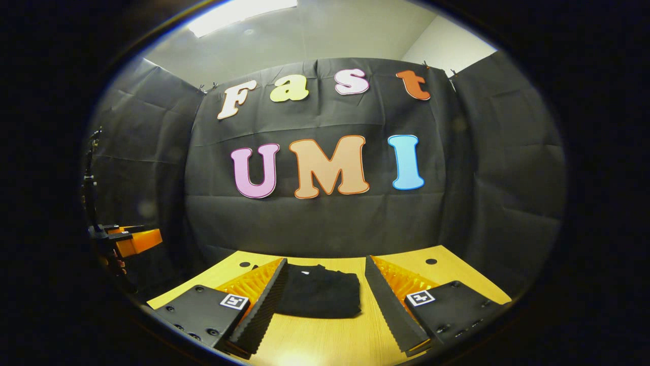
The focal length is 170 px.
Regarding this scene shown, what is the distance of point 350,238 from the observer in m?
0.786

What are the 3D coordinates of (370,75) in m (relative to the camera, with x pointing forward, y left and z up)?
(0.687, -0.289, 0.814)

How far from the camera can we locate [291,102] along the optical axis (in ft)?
2.512

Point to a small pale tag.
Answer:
[304, 272]

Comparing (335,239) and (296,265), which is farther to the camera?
(335,239)

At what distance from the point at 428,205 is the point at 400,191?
178 millimetres

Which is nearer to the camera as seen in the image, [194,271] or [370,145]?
[370,145]

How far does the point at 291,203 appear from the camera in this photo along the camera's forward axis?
80.4 cm

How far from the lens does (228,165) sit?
83.3 centimetres

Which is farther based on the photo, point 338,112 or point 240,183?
point 240,183

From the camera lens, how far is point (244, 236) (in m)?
0.859

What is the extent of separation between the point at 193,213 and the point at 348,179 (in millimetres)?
1029

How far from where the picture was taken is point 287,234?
32.38 inches

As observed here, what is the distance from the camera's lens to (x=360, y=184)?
29.80 inches

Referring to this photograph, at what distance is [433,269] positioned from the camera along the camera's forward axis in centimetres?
50.9

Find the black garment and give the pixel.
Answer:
(319, 294)

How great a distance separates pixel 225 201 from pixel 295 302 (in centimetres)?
72.7

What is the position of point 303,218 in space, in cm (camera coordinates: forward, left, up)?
(80.4, 8.6, -10.9)

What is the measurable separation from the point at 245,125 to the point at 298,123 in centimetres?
32.1

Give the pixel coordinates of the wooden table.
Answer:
(356, 340)
